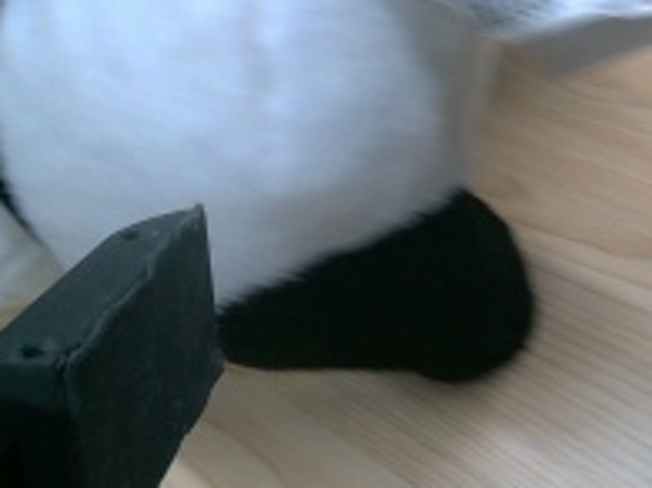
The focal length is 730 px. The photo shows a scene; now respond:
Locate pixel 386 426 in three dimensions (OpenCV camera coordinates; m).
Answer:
(0.017, 0.049, 0.198)

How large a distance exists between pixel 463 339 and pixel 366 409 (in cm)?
4.0

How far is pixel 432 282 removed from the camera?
0.550 ft

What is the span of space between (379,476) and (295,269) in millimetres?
66

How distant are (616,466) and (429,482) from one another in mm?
47

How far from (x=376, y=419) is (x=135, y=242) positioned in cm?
12.6

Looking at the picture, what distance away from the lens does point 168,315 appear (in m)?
0.087

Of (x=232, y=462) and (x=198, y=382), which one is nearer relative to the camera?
(x=198, y=382)

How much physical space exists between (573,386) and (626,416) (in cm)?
1.6

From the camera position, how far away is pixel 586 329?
0.641 ft

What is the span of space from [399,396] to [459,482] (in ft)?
0.095

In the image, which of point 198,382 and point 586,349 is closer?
point 198,382

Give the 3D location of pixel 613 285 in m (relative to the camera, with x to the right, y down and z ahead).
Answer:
(0.082, 0.012, 0.199)

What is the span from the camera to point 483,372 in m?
0.192

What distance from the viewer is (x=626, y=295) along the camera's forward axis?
0.645 feet

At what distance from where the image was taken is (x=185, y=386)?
0.301 ft

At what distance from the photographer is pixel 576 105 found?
0.238m

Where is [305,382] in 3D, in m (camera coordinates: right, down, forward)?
(-0.005, 0.039, 0.212)

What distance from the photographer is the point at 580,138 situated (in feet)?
0.755

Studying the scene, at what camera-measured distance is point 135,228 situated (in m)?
0.093
